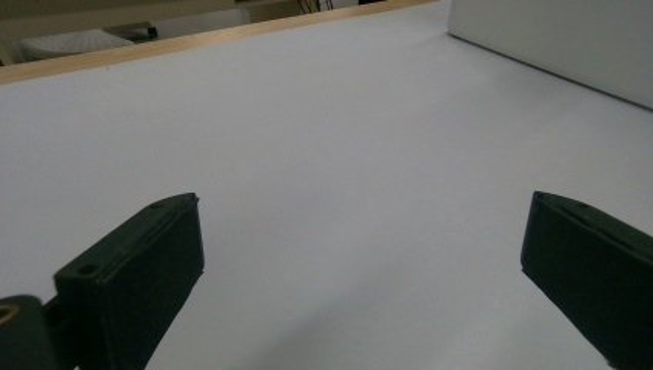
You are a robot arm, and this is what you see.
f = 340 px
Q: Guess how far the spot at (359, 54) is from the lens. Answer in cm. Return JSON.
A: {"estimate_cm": 36.9}
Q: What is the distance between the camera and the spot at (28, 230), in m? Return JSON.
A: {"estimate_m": 0.172}
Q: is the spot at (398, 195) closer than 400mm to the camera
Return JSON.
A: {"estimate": true}
